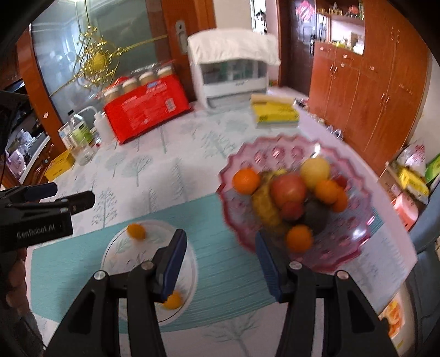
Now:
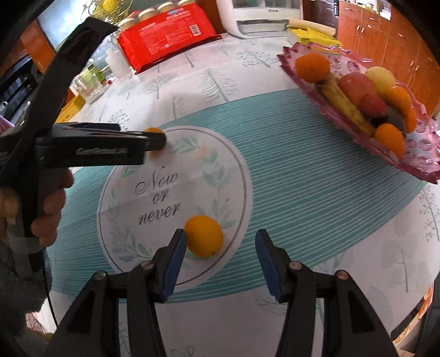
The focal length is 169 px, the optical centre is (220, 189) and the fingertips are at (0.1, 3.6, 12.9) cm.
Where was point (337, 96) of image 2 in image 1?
[261, 206]
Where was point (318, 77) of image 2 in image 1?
[248, 192]
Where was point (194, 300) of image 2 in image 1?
[167, 331]
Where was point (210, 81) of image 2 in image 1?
[177, 175]
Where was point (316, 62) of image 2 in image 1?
[247, 178]
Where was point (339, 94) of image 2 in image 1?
[264, 202]
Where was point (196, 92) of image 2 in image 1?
[166, 186]
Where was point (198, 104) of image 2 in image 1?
[167, 200]
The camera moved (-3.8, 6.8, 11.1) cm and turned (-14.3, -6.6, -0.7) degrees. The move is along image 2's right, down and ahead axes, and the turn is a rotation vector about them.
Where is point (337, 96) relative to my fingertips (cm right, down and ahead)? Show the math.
Same point in image 1: (261, 206)
Lens distortion: too large to triangulate
Depth ≈ 13.2 cm
Right of the camera ≈ 13.0 cm
Down from the camera ≈ -10.4 cm
From the fingertips = (right, down, depth) - fingertips = (13.0, -10.4, 13.2) - (0.1, 3.6, 12.9) = (12.9, -14.0, 0.3) cm
Between the fingers? no
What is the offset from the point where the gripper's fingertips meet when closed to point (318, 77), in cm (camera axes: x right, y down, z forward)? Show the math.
Same point in image 1: (248, 192)
Lens distortion: too large to triangulate
Depth ≈ 13.3 cm
Right of the camera ≈ 11.0 cm
Down from the camera ≈ -12.5 cm
From the fingertips = (right, down, depth) - fingertips = (11.0, -12.5, 13.3) - (0.1, 3.6, 12.9) = (10.9, -16.1, 0.4) cm
Between the fingers? no
